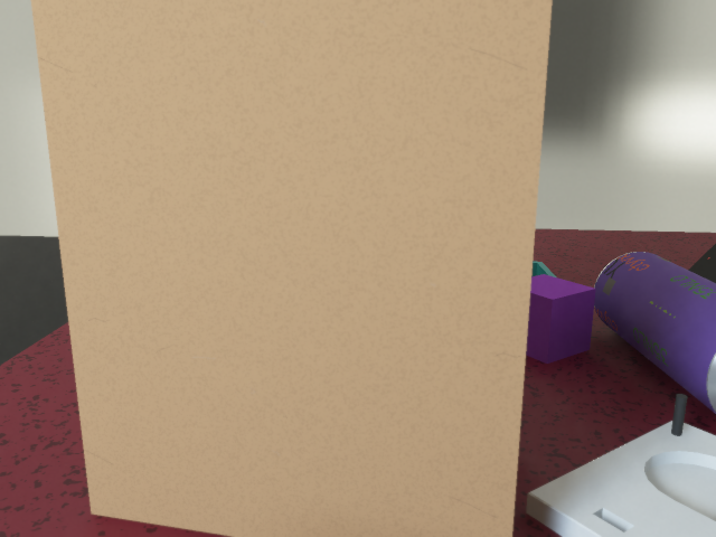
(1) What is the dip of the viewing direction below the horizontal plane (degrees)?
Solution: roughly 15°
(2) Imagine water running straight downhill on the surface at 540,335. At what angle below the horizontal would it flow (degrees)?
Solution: roughly 90°
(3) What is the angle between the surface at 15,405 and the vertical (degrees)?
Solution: roughly 90°
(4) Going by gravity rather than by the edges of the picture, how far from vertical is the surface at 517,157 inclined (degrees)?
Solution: roughly 0°
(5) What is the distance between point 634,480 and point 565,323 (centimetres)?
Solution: roughly 14 cm
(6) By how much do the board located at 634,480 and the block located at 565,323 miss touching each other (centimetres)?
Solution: roughly 9 cm
